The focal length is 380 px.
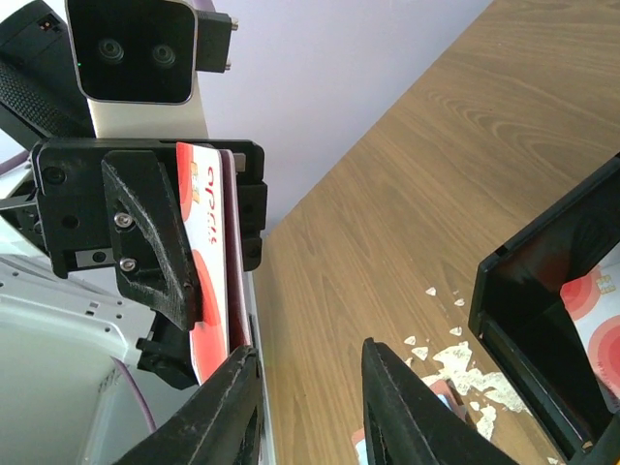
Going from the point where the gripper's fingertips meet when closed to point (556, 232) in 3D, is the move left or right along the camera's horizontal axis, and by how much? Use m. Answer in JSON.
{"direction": "right", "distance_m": 0.159}

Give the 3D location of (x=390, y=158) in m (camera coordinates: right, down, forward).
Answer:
(0.115, -0.110, 0.549)

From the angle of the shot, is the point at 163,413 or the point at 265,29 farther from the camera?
the point at 163,413

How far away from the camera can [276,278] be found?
1.988ft

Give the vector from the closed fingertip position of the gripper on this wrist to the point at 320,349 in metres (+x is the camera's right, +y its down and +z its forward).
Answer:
(0.010, 0.102, 0.350)

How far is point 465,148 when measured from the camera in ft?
1.46

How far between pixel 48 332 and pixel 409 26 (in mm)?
655

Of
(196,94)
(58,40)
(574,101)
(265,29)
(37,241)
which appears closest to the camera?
(196,94)

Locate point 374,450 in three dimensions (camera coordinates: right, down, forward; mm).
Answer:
(14, 49, 85)

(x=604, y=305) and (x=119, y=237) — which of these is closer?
(x=119, y=237)

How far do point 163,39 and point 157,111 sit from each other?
0.04 meters

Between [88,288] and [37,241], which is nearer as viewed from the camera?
[37,241]

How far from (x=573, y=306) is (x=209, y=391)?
279mm

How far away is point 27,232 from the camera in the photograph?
27.5cm

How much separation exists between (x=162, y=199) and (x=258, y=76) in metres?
0.53

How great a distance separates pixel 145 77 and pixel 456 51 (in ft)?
1.81

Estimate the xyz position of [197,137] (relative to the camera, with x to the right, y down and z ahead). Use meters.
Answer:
(-0.057, -0.048, 0.188)

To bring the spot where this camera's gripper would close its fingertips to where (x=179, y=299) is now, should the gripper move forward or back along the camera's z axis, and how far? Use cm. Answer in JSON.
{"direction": "forward", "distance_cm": 1.8}

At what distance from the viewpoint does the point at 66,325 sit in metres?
0.41

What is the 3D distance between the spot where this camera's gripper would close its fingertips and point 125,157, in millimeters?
109

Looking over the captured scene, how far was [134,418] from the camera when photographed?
71.6 cm

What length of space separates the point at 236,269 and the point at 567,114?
1.319 ft

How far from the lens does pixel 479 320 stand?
273 mm

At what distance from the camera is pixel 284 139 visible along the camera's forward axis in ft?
2.18

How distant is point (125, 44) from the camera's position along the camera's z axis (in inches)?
5.40

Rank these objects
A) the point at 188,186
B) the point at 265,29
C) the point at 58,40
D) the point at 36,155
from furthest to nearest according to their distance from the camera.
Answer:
the point at 265,29 → the point at 58,40 → the point at 36,155 → the point at 188,186

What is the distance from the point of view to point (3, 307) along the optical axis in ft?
1.26
